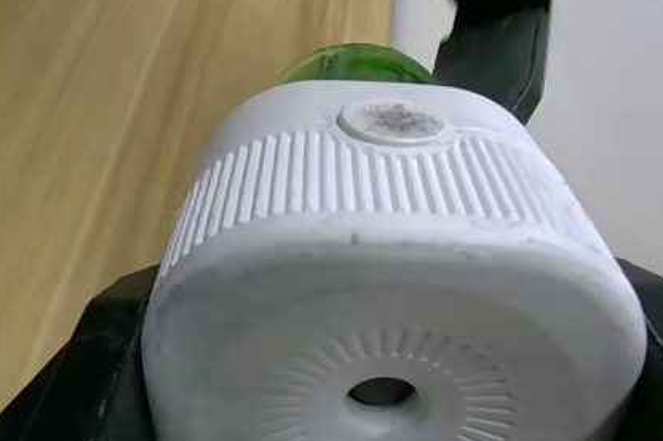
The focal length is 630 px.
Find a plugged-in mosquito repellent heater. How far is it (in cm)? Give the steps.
Location: (393, 336)
Edge pixels: (146, 322), (643, 322)
Span in pixels = 643 - 146 = 497 px
Real span ≈ 5.2 cm
Depth = focal length · real span / span in pixels = 630 · 5.2 / 497 = 6.6 cm
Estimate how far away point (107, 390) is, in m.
0.063
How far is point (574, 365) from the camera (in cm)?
6.6
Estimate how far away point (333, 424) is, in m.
0.076
